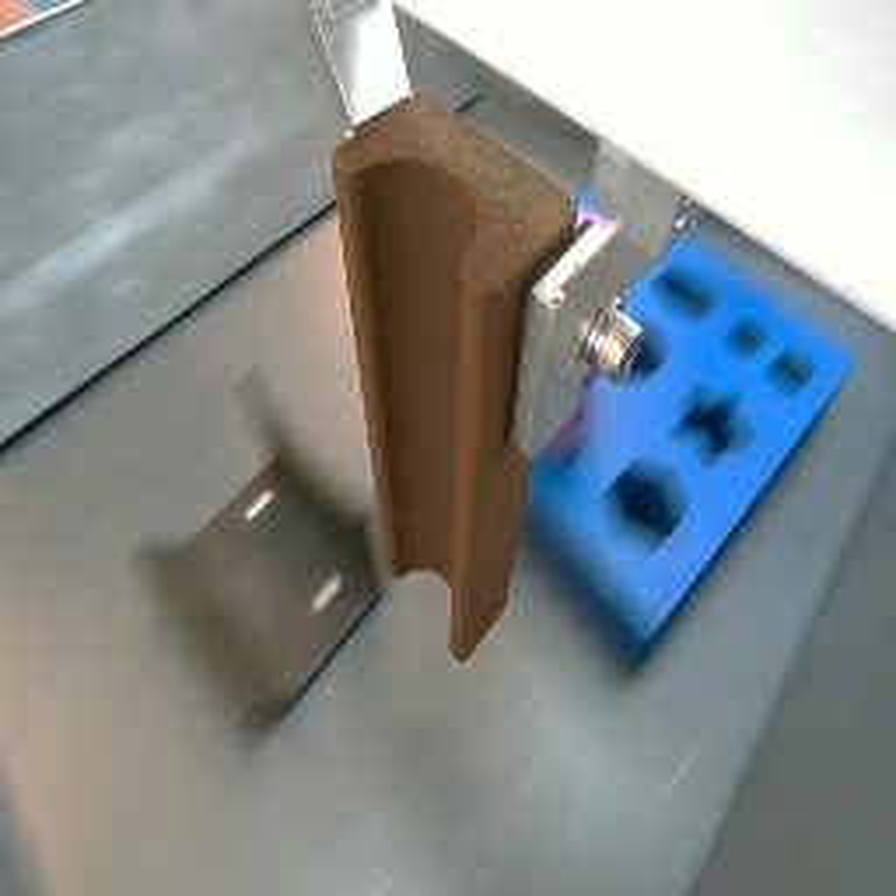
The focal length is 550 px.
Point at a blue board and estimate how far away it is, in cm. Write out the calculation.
Location: (726, 379)
Opposite edges: (566, 567), (768, 294)
Size in the image = √((768 - 566)² + (567 - 294)²) = 340 px
True size ≈ 23.0 cm
Depth = focal length × true size / size in the image = 550 × 23.0 / 340 = 37.2 cm
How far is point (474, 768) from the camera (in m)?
0.31
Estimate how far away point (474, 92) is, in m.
0.65
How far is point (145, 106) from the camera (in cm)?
48.2
